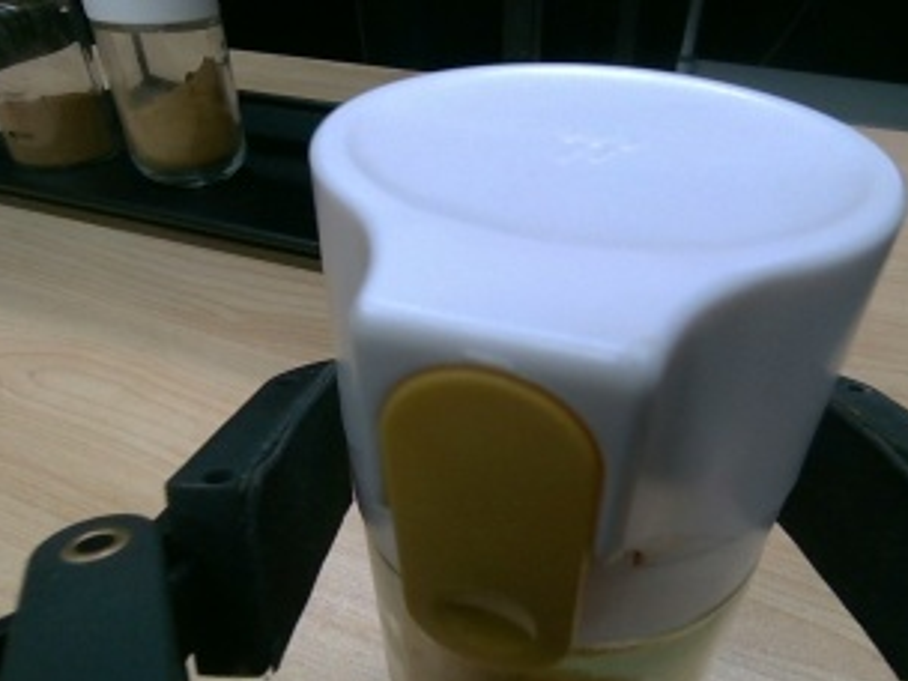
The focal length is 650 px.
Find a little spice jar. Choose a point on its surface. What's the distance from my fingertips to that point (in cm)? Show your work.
Where the fingertips would meet: at (555, 397), depth ≈ 11.2 cm
Little spice jar: at (159, 37), depth ≈ 28.0 cm
Forward = object depth − fingertip depth = 28.0 − 11.2 = 16.8 cm
Right of the fingertips ≈ -15.8 cm
Down from the fingertips ≈ -14.7 cm
Total distance = √(forward² + right² + down²) = √(16.8² + (-15.8)² + (-14.7)²) = 27.3 cm
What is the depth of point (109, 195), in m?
0.318
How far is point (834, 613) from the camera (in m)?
0.147
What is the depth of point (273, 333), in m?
0.241
